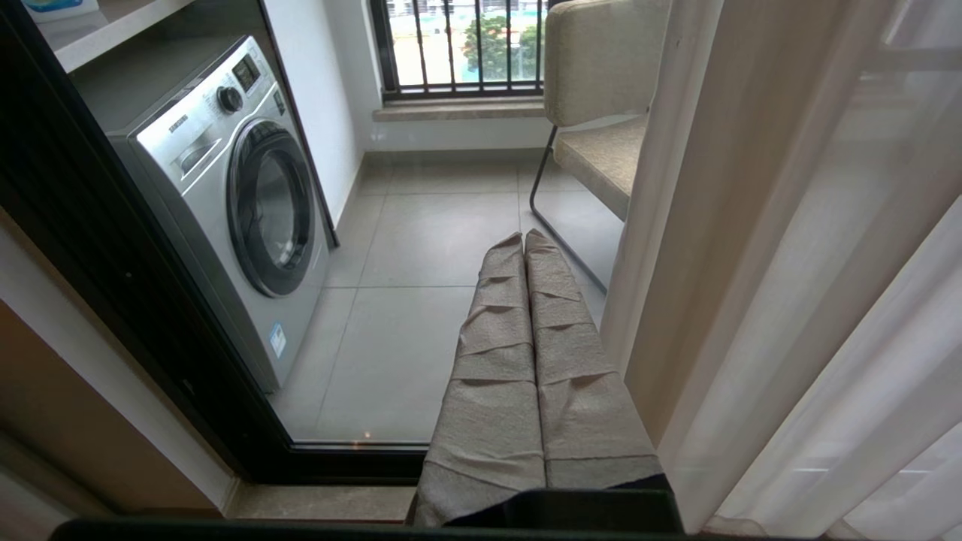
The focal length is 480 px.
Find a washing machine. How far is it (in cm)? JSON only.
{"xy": [185, 100], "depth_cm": 96.0}
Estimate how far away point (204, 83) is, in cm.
101.6
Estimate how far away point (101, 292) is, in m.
0.748
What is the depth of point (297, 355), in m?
1.471
